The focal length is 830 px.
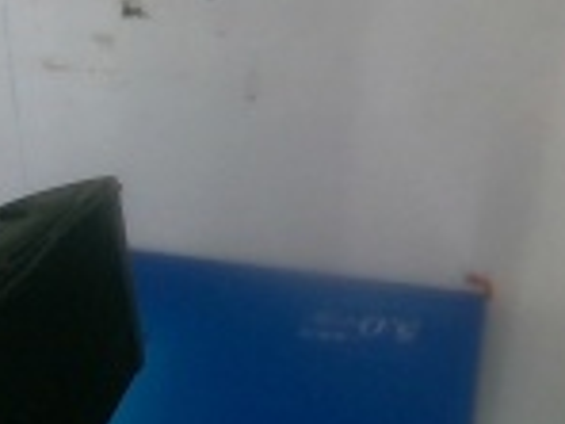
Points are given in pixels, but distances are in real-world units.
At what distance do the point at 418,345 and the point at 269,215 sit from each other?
68mm

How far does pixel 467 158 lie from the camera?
9.81 inches

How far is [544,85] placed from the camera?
0.234 m

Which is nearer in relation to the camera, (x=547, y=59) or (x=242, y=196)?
(x=547, y=59)

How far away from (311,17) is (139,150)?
0.073 meters

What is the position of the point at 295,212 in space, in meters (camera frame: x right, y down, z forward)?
(0.005, 0.000, 0.272)

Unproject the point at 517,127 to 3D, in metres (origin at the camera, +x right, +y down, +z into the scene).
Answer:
(0.070, -0.025, 0.241)

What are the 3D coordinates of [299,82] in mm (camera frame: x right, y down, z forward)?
(6, -39, 254)

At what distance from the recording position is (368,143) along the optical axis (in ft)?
0.840

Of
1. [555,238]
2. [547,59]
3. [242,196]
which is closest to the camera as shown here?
[547,59]

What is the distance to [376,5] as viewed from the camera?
0.780ft

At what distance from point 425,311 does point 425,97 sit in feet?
0.216

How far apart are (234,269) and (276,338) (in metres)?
0.044

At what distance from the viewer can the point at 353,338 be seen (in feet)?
0.792

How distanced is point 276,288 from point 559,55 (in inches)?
4.45

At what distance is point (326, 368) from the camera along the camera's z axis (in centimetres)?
22.9

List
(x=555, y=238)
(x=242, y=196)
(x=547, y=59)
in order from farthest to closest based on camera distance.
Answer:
(x=242, y=196) > (x=555, y=238) > (x=547, y=59)

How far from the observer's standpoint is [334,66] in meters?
0.249

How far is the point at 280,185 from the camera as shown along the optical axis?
0.885 ft

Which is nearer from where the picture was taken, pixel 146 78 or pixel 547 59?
pixel 547 59

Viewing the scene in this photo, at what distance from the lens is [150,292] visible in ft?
0.878

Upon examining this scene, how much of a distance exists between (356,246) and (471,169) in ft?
0.152
